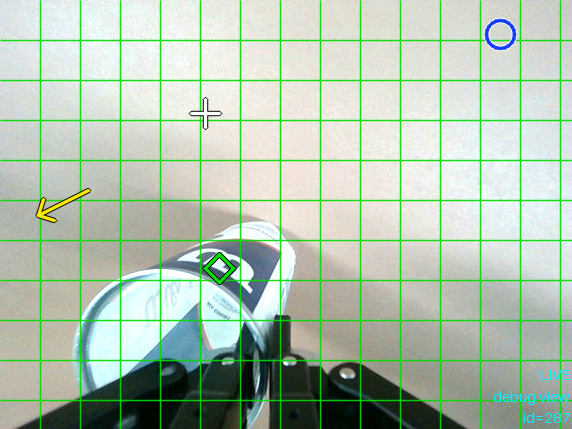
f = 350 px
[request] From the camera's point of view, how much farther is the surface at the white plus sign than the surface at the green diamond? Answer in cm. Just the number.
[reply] 16.3
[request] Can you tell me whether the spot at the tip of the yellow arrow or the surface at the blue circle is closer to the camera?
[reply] surface at the blue circle
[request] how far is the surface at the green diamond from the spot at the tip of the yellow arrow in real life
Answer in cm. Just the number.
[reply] 28.6
